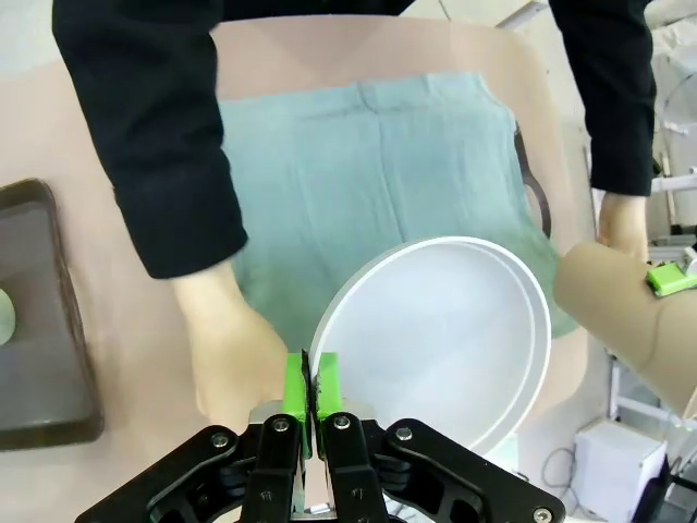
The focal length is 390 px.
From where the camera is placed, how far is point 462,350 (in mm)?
175

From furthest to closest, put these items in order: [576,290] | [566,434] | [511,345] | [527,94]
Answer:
[566,434]
[527,94]
[576,290]
[511,345]

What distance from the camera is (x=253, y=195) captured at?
0.39 m

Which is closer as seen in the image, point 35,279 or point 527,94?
point 35,279

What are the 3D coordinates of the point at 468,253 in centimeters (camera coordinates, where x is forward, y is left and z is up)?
(15.9, -5.4, 0.7)

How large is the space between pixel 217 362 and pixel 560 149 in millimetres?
557

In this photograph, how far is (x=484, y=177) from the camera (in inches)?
18.57

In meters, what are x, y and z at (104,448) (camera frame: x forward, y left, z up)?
(0.365, 0.271, -0.205)

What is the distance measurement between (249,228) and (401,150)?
0.19 meters

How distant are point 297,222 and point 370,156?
112 mm

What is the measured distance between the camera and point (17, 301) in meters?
0.33

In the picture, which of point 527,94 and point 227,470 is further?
point 527,94

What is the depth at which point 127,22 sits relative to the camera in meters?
0.18

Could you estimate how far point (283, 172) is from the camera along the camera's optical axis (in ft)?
1.31

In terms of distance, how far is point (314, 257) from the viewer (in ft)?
1.36

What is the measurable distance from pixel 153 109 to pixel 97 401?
12.30 inches

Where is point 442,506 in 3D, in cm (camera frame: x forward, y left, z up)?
(8.9, -2.7, -6.2)

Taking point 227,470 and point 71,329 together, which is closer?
point 227,470

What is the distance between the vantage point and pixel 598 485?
5.102 feet

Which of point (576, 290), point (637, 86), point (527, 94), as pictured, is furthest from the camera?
point (527, 94)

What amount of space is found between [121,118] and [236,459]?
0.21 m

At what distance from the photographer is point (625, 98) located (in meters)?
0.31

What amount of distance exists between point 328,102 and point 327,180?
0.301ft
